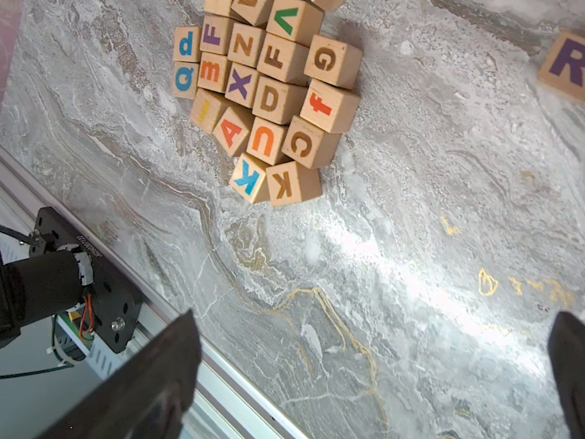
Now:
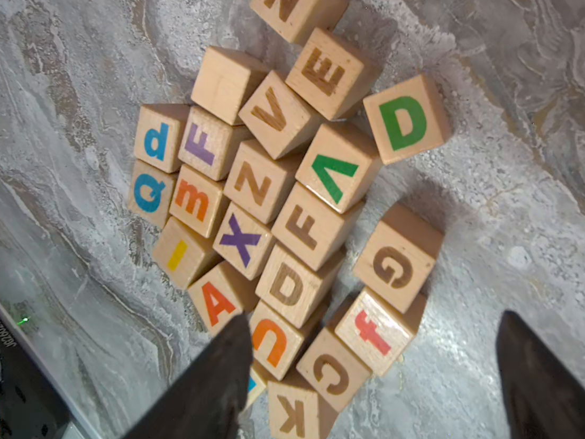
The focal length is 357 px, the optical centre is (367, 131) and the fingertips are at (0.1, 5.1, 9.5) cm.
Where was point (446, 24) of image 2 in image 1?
out of view
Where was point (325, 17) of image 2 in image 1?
out of view
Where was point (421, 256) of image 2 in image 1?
[339, 45]
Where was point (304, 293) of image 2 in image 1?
[279, 98]
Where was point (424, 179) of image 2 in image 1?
[347, 22]
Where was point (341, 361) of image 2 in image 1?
[306, 132]
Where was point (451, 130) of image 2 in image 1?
out of view
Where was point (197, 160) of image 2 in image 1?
[210, 45]
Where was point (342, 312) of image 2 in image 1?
[302, 100]
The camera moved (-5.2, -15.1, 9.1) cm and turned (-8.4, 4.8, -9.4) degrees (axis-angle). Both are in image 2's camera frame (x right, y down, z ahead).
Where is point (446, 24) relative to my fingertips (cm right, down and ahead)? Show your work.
Same point in image 1: out of view, so can't triangulate
Depth ≈ 17.4 cm
Right of the camera ≈ 3.8 cm
Down from the camera ≈ -4.9 cm
From the fingertips = (right, down, depth) − fingertips = (3.8, -4.9, 17.4) − (0.1, 5.1, 9.5) = (3.7, -10.0, 7.9) cm
Between the fingers? no
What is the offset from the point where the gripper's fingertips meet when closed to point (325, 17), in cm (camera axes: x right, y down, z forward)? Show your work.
Same point in image 1: out of view, so can't triangulate
Depth ≈ 17.7 cm
Right of the camera ≈ -2.1 cm
Down from the camera ≈ -5.3 cm
From the fingertips = (right, down, depth) − fingertips = (-2.1, -5.3, 17.7) − (0.1, 5.1, 9.5) = (-2.2, -10.4, 8.2) cm
Between the fingers? no
